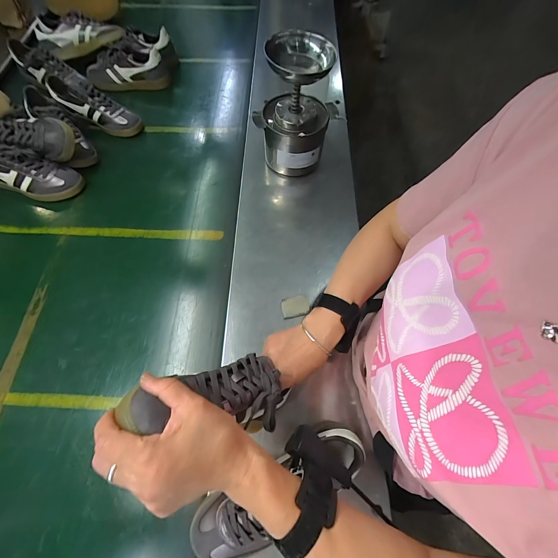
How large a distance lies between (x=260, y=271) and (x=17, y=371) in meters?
0.48

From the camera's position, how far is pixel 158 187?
82.2 centimetres

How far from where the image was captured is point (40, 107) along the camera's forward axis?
67.8 centimetres

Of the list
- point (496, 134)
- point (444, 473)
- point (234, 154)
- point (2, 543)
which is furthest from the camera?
point (234, 154)

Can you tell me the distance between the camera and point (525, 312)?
0.593 feet

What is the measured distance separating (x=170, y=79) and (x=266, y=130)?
0.58 metres

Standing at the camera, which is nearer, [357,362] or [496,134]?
[496,134]

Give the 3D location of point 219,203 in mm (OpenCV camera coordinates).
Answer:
(-152, -194, 709)

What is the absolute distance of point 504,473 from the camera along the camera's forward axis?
17.1cm

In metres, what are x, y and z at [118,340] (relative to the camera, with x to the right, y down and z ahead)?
(-0.310, 0.118, 0.533)

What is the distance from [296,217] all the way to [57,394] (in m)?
0.57

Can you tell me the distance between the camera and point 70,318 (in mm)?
538

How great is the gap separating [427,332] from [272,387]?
177 millimetres

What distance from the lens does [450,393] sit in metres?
0.22

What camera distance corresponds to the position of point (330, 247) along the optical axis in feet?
1.96

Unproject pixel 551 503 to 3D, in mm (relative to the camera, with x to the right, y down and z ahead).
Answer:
(149, 123, 150)

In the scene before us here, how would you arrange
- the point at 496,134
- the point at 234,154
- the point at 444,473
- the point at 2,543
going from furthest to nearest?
the point at 234,154 → the point at 2,543 → the point at 496,134 → the point at 444,473

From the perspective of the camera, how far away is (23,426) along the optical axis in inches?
18.17

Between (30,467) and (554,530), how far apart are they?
2.099 ft

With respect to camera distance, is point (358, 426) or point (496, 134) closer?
point (496, 134)

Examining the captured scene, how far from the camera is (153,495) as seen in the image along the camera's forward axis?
0.21 m

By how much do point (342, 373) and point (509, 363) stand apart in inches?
18.29

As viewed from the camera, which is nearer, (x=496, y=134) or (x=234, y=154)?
(x=496, y=134)
